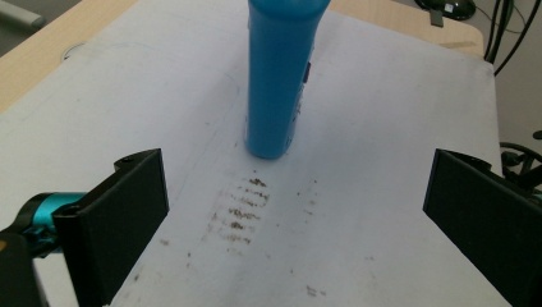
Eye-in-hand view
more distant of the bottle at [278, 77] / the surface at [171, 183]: the surface at [171, 183]
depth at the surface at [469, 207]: 8 cm
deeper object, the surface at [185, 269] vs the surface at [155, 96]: the surface at [155, 96]
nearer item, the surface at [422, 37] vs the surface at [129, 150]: the surface at [129, 150]
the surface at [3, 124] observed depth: 27 cm
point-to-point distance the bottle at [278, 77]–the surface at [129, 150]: 17 cm
